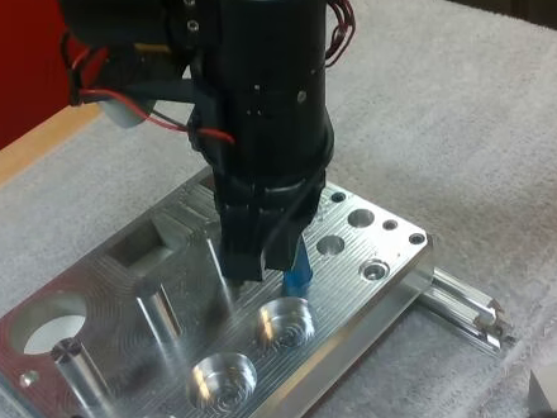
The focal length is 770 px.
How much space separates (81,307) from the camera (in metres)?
0.489

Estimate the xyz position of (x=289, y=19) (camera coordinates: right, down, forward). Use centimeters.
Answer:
(0.4, -7.6, 31.3)

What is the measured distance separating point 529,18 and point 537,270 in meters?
1.151

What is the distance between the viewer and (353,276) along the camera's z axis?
0.462m

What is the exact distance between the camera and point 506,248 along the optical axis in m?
0.532

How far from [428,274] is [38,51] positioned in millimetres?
748

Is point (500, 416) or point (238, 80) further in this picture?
point (500, 416)

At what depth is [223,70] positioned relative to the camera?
0.332 metres

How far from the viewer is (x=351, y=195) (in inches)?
20.21

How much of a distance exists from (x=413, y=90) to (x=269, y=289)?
29.3 centimetres

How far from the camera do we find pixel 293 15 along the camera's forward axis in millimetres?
314

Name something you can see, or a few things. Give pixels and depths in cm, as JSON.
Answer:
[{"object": "round socket", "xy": [285, 324], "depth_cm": 44.8}]

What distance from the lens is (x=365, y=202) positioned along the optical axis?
19.97 inches

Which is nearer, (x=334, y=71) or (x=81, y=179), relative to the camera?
(x=81, y=179)

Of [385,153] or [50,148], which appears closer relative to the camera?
[385,153]

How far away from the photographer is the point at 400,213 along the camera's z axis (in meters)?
0.572

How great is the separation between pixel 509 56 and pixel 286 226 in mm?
395

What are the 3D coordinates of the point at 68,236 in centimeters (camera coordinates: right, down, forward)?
(-16.3, 2.2, 61.6)
